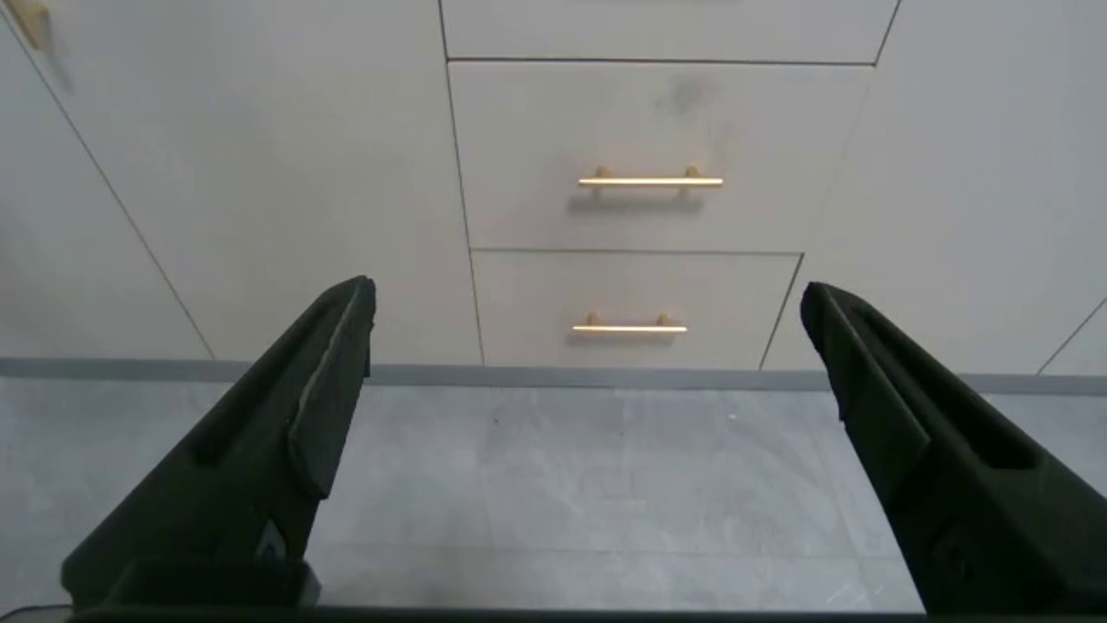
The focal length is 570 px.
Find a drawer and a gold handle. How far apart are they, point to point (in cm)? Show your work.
Drawer: pixel (720, 293), depth ~ 79.7 cm
Gold handle: pixel (694, 180), depth ~ 65.2 cm
Difference in the image plane ~ 14.5 cm
Depth difference = 79.7 - 65.2 = 14.5 cm
Straight-line distance = sqrt(difference in the image plane**2 + depth difference**2) = sqrt(14.5**2 + 14.5**2) = 20.5 cm
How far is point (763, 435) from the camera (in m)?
0.87
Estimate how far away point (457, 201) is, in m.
0.68
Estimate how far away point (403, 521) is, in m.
0.76
